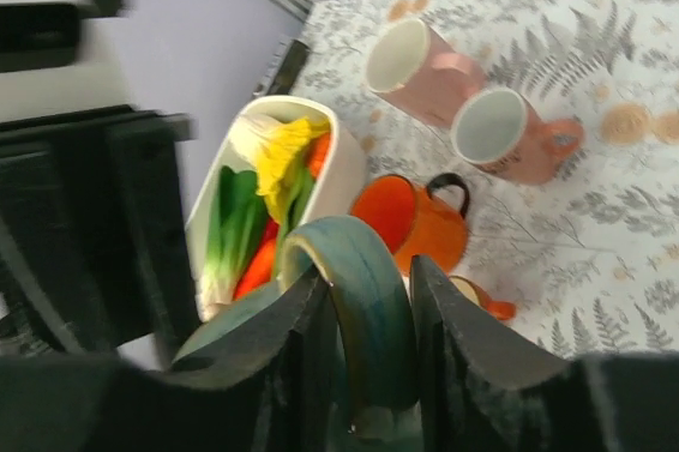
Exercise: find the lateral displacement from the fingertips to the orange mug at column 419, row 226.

It's 3.7cm right.

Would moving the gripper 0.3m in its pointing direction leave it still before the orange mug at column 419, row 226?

Nope.

